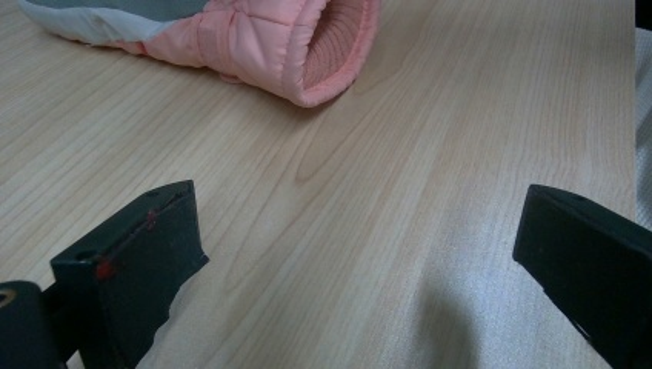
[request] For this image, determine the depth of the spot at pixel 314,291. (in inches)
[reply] The camera is 4.5 in from the spot at pixel 314,291.
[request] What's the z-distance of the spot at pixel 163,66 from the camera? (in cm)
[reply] It's about 17.9 cm away.
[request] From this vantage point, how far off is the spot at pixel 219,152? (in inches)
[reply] That's 5.8 in.
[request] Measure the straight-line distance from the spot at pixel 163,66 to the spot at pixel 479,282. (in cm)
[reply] I get 18.3 cm.
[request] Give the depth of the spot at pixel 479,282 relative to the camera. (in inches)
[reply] That's 4.6 in.
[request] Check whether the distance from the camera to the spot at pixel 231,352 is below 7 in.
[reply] Yes
